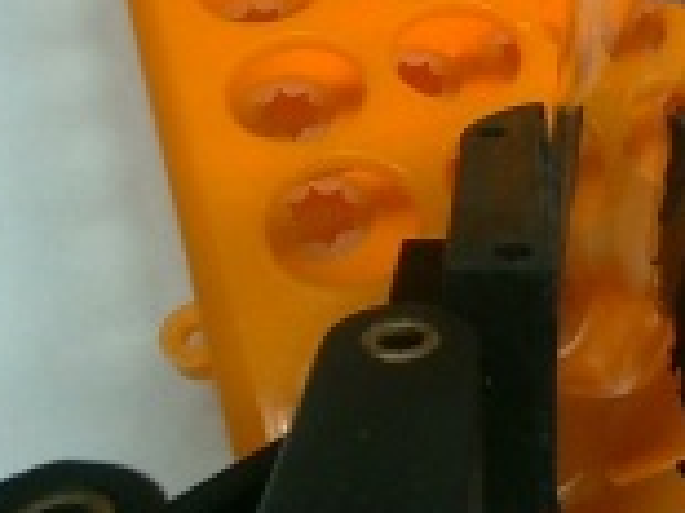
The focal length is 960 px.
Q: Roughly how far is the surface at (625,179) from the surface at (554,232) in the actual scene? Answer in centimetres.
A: 0.8 cm
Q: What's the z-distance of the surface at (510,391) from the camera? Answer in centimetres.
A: 7.9 cm
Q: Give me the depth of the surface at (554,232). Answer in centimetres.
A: 7.9 cm
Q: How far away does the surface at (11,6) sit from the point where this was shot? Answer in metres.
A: 0.216 m
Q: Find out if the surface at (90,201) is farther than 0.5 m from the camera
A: no
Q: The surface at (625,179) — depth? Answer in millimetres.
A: 74 mm
